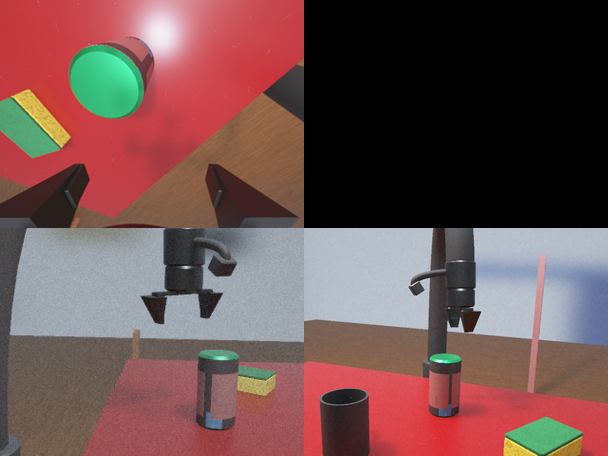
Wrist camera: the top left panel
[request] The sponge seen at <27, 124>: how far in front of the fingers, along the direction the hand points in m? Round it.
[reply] 0.14
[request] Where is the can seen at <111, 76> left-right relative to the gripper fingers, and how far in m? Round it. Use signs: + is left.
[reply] 0.03
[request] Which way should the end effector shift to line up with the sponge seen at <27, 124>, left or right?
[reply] left
